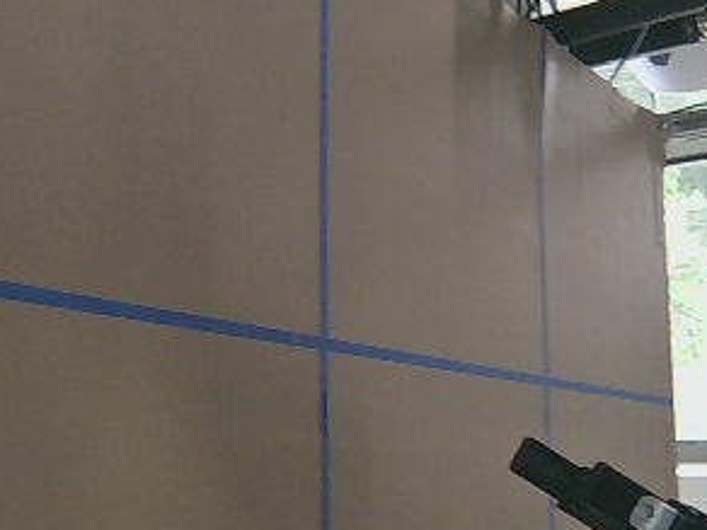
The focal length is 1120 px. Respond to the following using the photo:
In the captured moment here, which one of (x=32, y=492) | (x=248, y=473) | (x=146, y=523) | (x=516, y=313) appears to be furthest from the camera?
(x=516, y=313)

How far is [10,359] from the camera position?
2.029 feet

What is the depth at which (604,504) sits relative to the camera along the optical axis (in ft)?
1.910

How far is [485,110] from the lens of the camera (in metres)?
1.064

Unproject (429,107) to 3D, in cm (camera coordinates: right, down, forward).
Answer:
(6.7, -13.7, 98.9)

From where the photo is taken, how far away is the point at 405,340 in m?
0.912

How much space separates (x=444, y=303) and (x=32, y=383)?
1.392 ft

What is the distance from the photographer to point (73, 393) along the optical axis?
2.128 ft

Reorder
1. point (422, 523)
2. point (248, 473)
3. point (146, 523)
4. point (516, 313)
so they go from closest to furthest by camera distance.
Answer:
point (146, 523) → point (248, 473) → point (422, 523) → point (516, 313)

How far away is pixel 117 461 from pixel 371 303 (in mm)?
280

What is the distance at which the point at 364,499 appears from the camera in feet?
2.752

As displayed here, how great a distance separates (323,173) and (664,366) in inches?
25.06

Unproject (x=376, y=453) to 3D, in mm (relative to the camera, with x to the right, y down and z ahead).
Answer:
(18, 146, 861)

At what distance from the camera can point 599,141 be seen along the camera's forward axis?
4.111 ft

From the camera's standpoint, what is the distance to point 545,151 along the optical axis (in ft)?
3.773

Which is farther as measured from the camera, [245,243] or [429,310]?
[429,310]

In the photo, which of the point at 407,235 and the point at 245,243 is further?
the point at 407,235

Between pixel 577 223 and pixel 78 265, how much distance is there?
0.656 meters

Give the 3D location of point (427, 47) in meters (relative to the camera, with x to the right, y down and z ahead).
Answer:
(0.065, -0.191, 0.997)

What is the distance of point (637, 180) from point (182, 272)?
0.752 meters

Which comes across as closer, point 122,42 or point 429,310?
point 122,42

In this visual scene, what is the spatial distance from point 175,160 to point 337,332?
0.626ft

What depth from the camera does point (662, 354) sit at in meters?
1.321
